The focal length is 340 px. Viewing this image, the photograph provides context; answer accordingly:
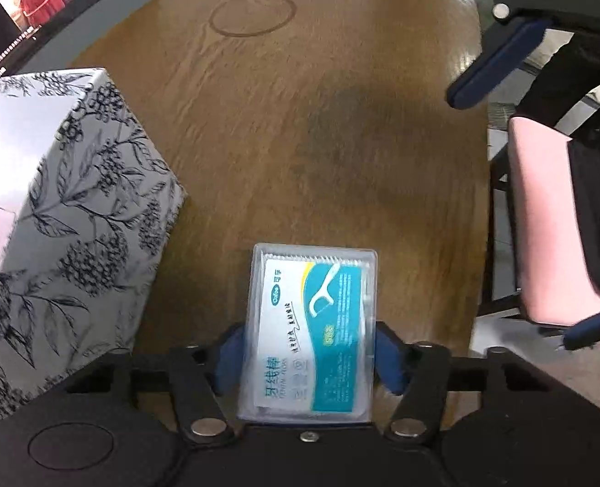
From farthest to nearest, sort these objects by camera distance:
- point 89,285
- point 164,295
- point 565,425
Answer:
1. point 164,295
2. point 89,285
3. point 565,425

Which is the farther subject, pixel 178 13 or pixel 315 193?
pixel 178 13

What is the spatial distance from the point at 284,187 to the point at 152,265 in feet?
0.269

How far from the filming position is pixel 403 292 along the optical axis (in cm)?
16.4

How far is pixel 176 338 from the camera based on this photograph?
15.9cm

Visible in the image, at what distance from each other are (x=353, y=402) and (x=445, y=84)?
21.6 cm

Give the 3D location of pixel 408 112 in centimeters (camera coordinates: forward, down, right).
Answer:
(20.1, -8.5, 7.0)

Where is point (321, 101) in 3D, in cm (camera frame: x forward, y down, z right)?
(20.5, -9.1, 1.3)

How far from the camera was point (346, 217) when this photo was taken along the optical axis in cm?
17.8

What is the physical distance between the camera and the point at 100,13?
0.887ft

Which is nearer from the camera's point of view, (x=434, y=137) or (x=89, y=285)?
(x=89, y=285)

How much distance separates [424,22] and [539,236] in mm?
374

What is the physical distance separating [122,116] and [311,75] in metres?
0.144

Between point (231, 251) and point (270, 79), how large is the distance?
12.3cm

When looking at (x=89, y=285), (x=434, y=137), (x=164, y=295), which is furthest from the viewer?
(x=434, y=137)

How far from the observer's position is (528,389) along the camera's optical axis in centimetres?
7.0

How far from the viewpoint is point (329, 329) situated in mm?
134

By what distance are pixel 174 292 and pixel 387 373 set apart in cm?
11.2

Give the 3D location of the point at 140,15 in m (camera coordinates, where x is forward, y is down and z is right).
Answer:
(0.257, -0.228, -0.161)

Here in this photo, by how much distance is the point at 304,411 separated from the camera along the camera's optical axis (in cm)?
12.2

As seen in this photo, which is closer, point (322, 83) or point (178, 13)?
point (322, 83)

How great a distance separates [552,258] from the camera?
1.380ft

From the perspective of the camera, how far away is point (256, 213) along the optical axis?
0.180 metres
